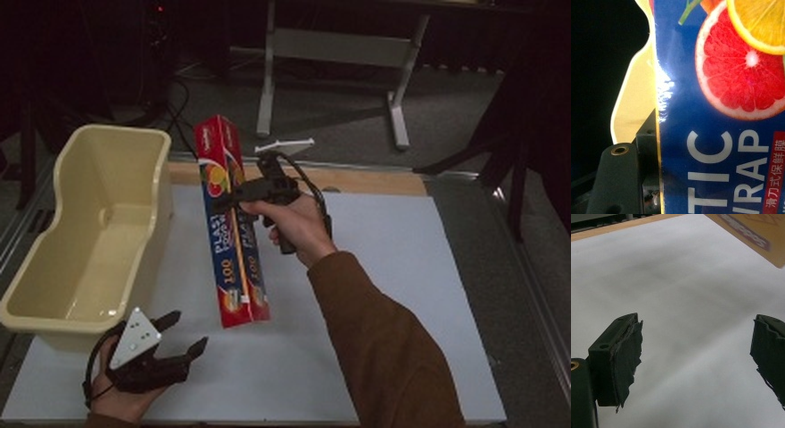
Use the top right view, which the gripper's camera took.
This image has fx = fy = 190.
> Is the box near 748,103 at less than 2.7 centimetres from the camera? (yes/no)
No
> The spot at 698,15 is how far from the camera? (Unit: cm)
5.6 centimetres
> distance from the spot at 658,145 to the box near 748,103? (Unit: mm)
35 millimetres
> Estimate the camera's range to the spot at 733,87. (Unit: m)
0.061 metres
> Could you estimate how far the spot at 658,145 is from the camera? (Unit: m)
0.071 metres
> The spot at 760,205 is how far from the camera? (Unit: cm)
7.2 centimetres
